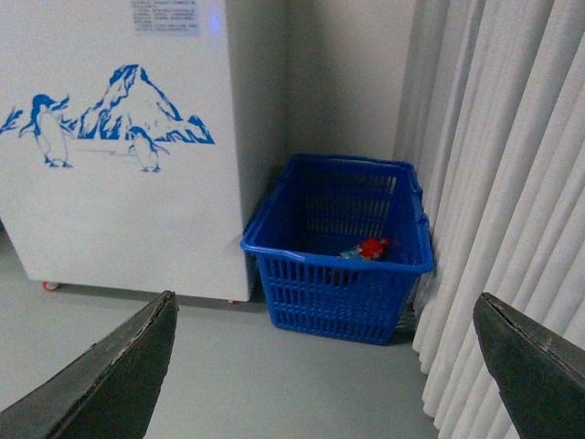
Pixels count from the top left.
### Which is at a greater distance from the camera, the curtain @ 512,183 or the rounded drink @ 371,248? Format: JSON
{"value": "rounded drink"}

